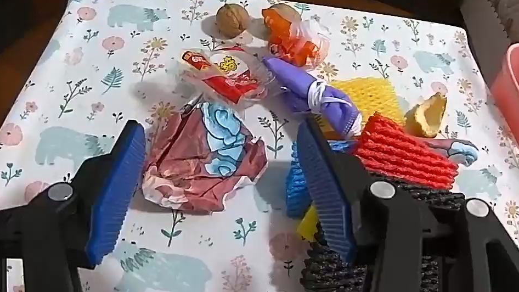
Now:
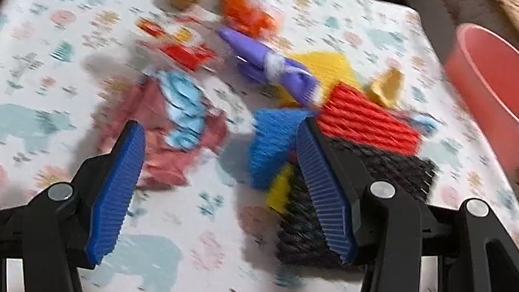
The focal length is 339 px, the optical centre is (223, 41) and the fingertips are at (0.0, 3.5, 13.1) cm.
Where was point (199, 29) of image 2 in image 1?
[244, 57]
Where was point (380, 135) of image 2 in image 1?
[414, 167]
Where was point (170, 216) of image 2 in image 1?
[204, 239]
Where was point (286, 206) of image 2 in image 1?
[314, 235]
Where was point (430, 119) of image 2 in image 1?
[470, 148]
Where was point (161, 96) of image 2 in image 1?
[202, 126]
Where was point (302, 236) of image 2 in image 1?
[326, 265]
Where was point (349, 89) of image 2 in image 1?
[386, 121]
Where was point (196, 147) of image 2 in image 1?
[233, 174]
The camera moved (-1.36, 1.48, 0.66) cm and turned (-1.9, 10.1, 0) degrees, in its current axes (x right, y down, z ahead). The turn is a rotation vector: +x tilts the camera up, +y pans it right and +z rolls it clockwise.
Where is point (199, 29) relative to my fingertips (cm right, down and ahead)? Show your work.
Same point in image 1: (244, 57)
Lens distortion: small
Without the rotation = (244, 57) rotated by (1.9, -10.1, 0) degrees = (184, 46)
Disparity in y = 46 - 29 = 17 px
Pixels from centre = 46 - 41 = 5 px
Depth = (focal length · move down - pixels from centre · move ahead) / disparity = (339 · 1.48 - 5 · 0.66) / 17 = (501.72 - 3.3) / 17 = 498.42 / 17 = 29.3 cm
Right of the camera = (x - centre x) · depth / focal length = (199 - 223) · 29.3 / 339 = -2.1 cm
Down from the camera = (y - centre y) · depth / focal length = (29 - 41) · 29.3 / 339 = -1.0 cm
From the fingertips = (right, down, depth) - fingertips = (-2.1, -1.0, 29.3) - (0.0, 3.5, 13.1) = (-2.1, -4.5, 16.2) cm
Between the fingers? no
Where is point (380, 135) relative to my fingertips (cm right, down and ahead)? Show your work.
Same point in image 1: (414, 167)
Lens distortion: too large to triangulate
Depth by eye ≈ 21.2 cm
Right of the camera ≈ 11.0 cm
Down from the camera ≈ 6.6 cm
From the fingertips = (right, down, depth) - fingertips = (11.0, 6.6, 21.2) - (0.0, 3.5, 13.1) = (11.0, 3.1, 8.1) cm
Between the fingers? no
